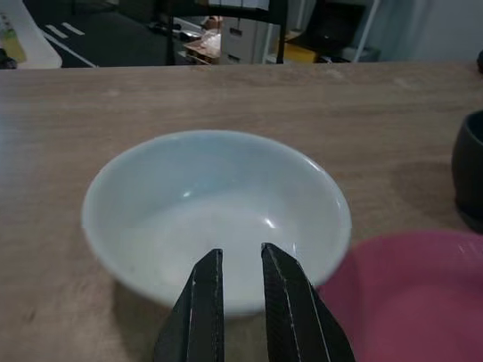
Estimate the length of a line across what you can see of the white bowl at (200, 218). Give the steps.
Physical span ≈ 14.8 cm
Edges: (85, 200), (348, 241)
Span in pixels = √((348 - 85)² + (241 - 200)²) = 266 px
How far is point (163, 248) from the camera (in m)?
0.23
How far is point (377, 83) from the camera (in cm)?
49.3
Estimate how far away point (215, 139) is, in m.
0.27
